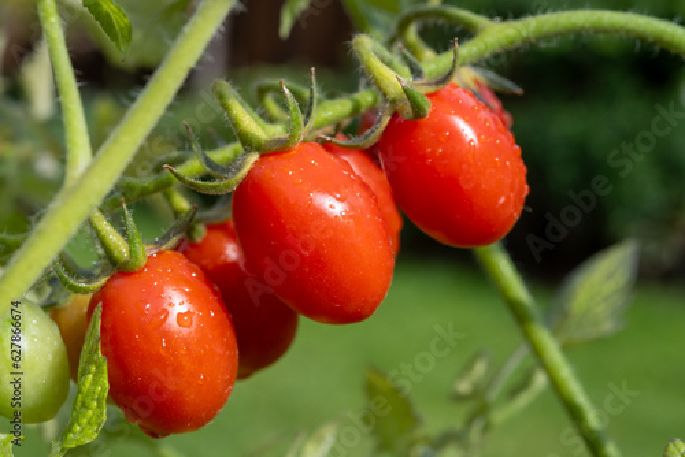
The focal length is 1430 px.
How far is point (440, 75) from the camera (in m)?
0.38
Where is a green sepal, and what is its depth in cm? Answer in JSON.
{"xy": [221, 184], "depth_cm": 34.8}
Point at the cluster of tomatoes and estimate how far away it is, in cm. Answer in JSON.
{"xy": [300, 256], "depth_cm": 34.9}
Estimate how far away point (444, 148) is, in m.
0.36
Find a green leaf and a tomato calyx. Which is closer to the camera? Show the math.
Green leaf: pixel (596, 296), depth ≈ 53.3 cm
Tomato calyx: pixel (260, 126), depth ≈ 36.2 cm
Compare the depths: 36.2 < 53.3
Closer to the camera: tomato calyx
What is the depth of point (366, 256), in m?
0.35
